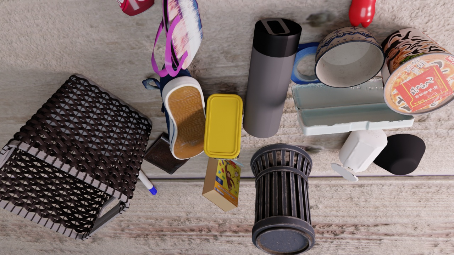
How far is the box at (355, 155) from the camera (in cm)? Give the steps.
Edge pixels: (382, 129), (343, 177)
Physical size across the line of sight: about 14.4 cm
Apparent size = sqrt((382 - 343)^2 + (177 - 129)^2) = 62 px
Focal length: about 330 px
Distance = focal length * physical size / apparent size = 330 * 14.4 / 62 = 76.6 cm
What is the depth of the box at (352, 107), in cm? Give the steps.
Edge pixels: (299, 124), (413, 116)
Physical size across the line of sight: about 21.8 cm
Apparent size = sqrt((413 - 299)^2 + (124 - 116)^2) = 114 px
Distance = focal length * physical size / apparent size = 330 * 21.8 / 114 = 63.1 cm
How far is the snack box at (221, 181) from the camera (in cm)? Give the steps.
Edge pixels: (231, 160), (223, 210)
Physical size across the line of sight: about 13.3 cm
Apparent size = sqrt((231 - 223)^2 + (210 - 160)^2) = 51 px
Distance = focal length * physical size / apparent size = 330 * 13.3 / 51 = 86.1 cm
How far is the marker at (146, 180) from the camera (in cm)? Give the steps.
Edge pixels: (138, 172), (155, 194)
Physical size across the line of sight: about 8.2 cm
Apparent size = sqrt((155 - 138)^2 + (194 - 172)^2) = 28 px
Distance = focal length * physical size / apparent size = 330 * 8.2 / 28 = 96.6 cm
